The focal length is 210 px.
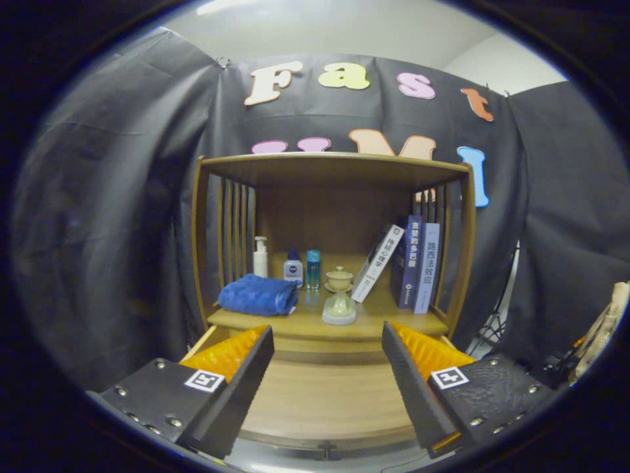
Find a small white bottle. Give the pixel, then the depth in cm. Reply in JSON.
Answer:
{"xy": [293, 268], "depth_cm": 66.4}

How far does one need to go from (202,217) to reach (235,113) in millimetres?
746

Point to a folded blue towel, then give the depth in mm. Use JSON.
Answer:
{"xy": [258, 295], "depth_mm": 455}

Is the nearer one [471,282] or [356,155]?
[356,155]

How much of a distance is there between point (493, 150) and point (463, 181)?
0.71m

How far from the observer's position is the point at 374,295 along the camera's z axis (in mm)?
594

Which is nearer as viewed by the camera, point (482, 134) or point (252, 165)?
point (252, 165)

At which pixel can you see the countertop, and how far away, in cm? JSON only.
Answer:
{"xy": [378, 323], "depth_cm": 41.9}

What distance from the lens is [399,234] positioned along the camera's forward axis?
50.8cm

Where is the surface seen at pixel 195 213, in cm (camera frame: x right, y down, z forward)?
(-24.3, -5.6, 38.8)

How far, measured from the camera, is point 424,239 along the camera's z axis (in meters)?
0.44

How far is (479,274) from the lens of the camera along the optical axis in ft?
2.35

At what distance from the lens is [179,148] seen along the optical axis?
0.68 m

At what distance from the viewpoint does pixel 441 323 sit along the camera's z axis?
37.9cm

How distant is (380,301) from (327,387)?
0.30 metres

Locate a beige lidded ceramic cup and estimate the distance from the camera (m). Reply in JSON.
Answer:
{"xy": [340, 280], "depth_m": 0.605}

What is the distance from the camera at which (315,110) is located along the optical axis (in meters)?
0.77

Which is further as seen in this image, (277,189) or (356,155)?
(277,189)

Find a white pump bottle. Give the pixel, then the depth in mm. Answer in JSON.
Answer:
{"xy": [260, 256], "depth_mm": 646}

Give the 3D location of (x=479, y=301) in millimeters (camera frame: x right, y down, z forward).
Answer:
(764, 341, 743)

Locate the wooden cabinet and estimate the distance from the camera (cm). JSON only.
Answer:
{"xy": [204, 249], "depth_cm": 42.1}

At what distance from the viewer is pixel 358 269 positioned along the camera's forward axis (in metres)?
0.71

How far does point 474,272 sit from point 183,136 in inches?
55.21
